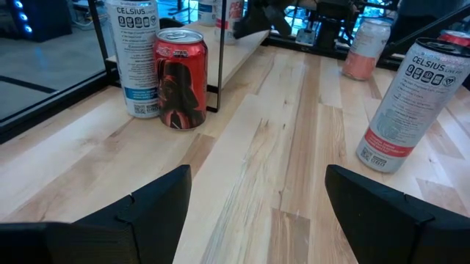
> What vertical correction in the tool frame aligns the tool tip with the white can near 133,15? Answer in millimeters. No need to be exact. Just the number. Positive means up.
90
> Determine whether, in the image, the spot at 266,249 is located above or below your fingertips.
below
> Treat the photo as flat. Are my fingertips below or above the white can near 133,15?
below
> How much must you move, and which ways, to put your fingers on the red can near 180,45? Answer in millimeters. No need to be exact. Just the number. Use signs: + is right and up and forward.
-74, 60, 186
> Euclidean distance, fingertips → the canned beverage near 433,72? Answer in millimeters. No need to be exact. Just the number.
238
